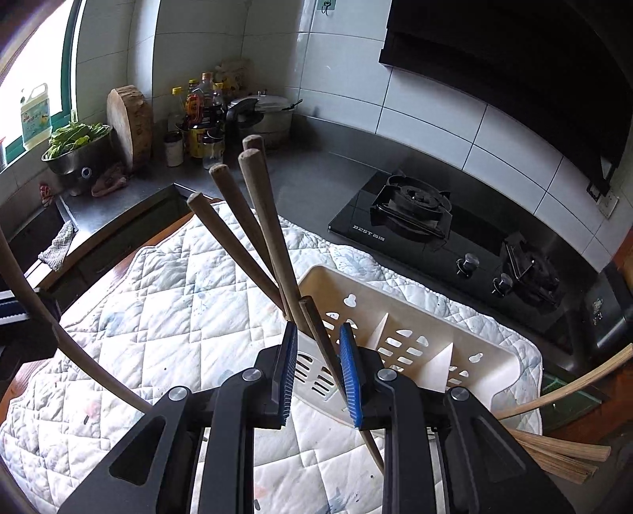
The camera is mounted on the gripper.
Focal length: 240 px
**Question:** what is the distance from camera to the pressure cooker located at column 261, row 115 minus the distance to the white utensil caddy located at column 408, row 348
Give it in cm. Round it. Answer in JSON.
**Answer:** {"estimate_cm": 46}

**Question:** Looking at this photo, what's the depth of the spot at pixel column 205, row 311 (cm)? Round it. Answer in JSON.
**Answer:** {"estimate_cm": 30}

**Question:** Could you estimate how far the steel counter located at column 309, row 186 is from the camera (cm)? Round it. Answer in JSON.
**Answer:** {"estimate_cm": 62}

**Question:** Give me the depth of the black gas hob located at column 447, row 237. Give it in cm. Round it. Answer in JSON.
**Answer:** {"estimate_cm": 54}

